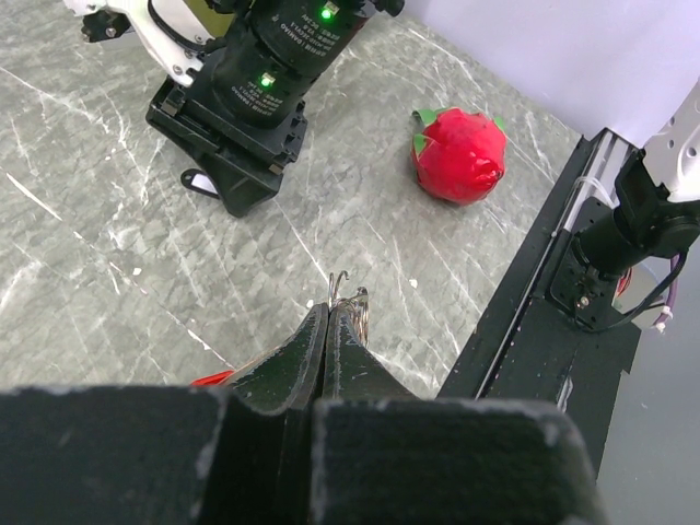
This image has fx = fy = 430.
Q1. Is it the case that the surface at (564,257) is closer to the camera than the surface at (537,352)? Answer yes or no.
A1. No.

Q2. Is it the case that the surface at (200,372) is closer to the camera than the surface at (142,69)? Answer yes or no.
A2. Yes.

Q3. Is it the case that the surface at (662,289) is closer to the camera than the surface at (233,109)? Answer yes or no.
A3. No.

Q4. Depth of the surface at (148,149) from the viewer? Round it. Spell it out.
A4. Forty centimetres.

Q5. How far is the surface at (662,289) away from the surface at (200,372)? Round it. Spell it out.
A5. Forty-six centimetres.

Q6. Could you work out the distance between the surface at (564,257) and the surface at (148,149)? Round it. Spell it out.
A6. Forty-five centimetres.

